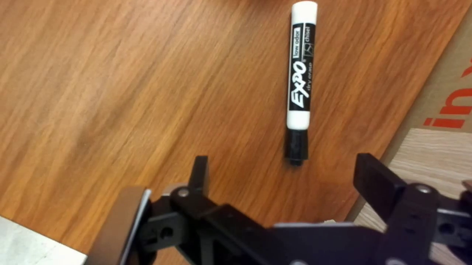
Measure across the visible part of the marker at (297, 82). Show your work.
Actual size ≈ 1.7 cm
Edges: (288, 82), (311, 84)
Size in pixels = √((311 − 288)² + (84 − 82)²) = 23 px
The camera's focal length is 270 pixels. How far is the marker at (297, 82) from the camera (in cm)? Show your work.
Distance from the camera = focal length × actual size ÷ size in pixels = 270 × 1.7 ÷ 23 = 20.0 cm
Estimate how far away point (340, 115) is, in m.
0.216
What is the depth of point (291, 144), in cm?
20.5
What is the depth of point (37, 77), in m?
0.192
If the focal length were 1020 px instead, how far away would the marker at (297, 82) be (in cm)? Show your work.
Distance from the camera = focal length × actual size ÷ size in pixels = 1020 × 1.7 ÷ 23 = 75.4 cm
